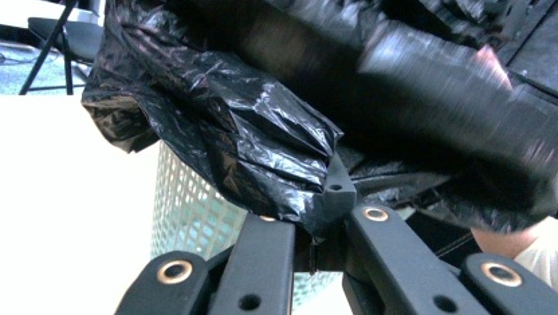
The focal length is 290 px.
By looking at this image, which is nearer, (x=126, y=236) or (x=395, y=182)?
(x=395, y=182)

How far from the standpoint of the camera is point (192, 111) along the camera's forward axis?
95mm

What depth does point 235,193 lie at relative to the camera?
86 millimetres

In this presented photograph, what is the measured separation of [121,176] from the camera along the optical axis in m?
0.420

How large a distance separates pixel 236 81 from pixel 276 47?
0.018 metres

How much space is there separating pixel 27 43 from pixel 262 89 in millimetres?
2309

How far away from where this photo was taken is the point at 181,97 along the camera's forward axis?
94 mm

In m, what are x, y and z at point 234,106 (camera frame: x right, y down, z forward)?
(-0.013, -0.015, 0.084)

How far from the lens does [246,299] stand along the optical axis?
0.053 metres

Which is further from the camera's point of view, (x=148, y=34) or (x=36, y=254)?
(x=36, y=254)

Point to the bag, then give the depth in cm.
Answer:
[251,132], 8.5 cm

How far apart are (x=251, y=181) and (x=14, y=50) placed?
7.762 feet

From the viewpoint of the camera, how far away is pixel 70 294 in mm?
269

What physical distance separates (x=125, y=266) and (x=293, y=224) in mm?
307

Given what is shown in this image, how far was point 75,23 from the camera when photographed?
133.0cm

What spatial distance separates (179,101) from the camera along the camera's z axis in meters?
0.097

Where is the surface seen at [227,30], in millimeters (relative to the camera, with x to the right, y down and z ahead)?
(-18, -44, 101)

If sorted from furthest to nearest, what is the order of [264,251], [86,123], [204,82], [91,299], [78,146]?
[86,123]
[78,146]
[91,299]
[204,82]
[264,251]

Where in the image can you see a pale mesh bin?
(189, 213)
